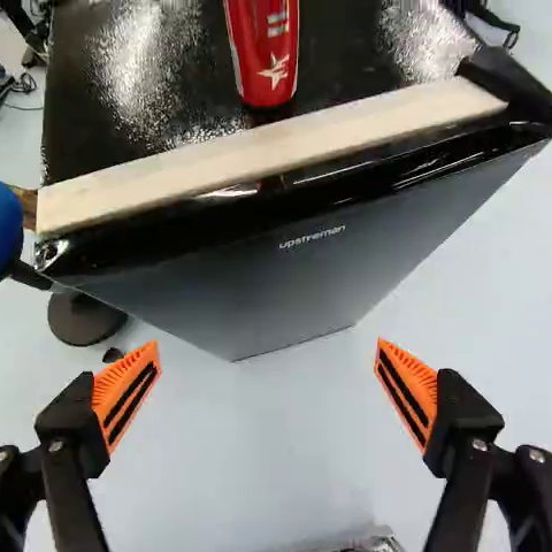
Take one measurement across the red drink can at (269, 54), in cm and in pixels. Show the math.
Physical size: about 5.3 cm
Edge pixels: (232, 54), (297, 54)
Size in pixels = 297 - 232 = 65 px
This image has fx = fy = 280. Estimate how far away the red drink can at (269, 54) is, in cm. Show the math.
Depth = focal length * physical size / size in pixels = 280 * 5.3 / 65 = 22.8 cm
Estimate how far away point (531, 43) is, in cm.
143.8
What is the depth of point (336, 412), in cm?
88.9
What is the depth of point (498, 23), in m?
1.43
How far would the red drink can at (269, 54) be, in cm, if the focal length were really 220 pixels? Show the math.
Depth = focal length * physical size / size in pixels = 220 * 5.3 / 65 = 17.9 cm
